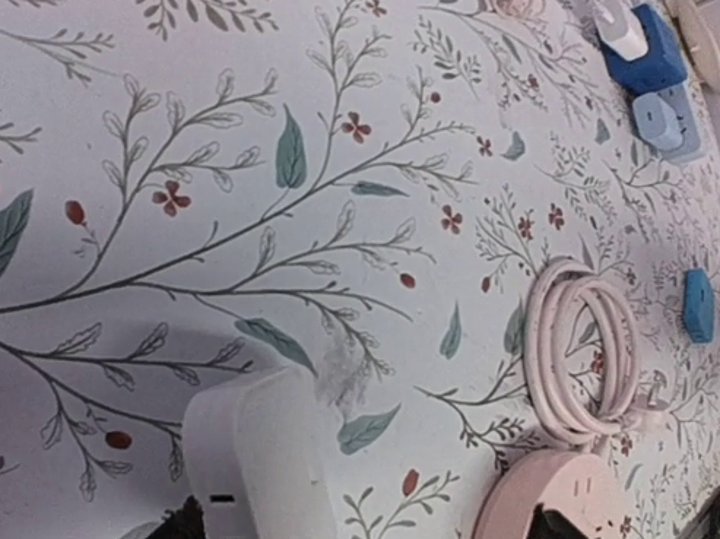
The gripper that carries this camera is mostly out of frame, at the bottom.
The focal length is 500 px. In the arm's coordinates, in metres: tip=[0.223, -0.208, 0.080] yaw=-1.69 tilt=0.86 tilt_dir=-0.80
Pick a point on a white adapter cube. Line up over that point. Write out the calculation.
White adapter cube: at (260, 490)
Spot straight below the gripper: (284, 501)
Offset right in the picture ≈ -0.009 m
Offset up in the picture ≈ 0.005 m
Picture right, in the arm's axes = (cos(yaw), sin(yaw)) = (cos(-1.69), sin(-1.69)) = (-0.119, -0.993)
Picture up, in the arm's axes = (-sin(yaw), cos(yaw)) = (0.993, -0.119)
Move = offset right · picture right + offset up · picture up = -0.009 · (-0.119, -0.993) + 0.005 · (0.993, -0.119) = (0.006, 0.008) m
New position = tip + move = (0.223, -0.208) + (0.006, 0.008) = (0.229, -0.200) m
Length of the move = √(0.006² + 0.008²) = 0.010 m
Lined up before moving (within 0.02 m)? 0.010 < 0.02, so yes
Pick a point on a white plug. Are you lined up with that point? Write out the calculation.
White plug: at (618, 27)
Spot straight below the gripper: (284, 501)
Offset right in the picture ≈ 0.272 m
Offset up in the picture ≈ 0.297 m
Picture right, in the arm's axes = (cos(yaw), sin(yaw)) = (cos(-1.69), sin(-1.69)) = (-0.119, -0.993)
Picture up, in the arm's axes = (-sin(yaw), cos(yaw)) = (0.993, -0.119)
Move = offset right · picture right + offset up · picture up = 0.272 · (-0.119, -0.993) + 0.297 · (0.993, -0.119) = (0.263, -0.305) m
New position = tip + move = (0.223, -0.208) + (0.263, -0.305) = (0.486, -0.513) m
Length of the move = √(0.263² + (-0.305)²) = 0.403 m
Lined up (within 0.02 m)? 0.403 ≥ 0.02, so no
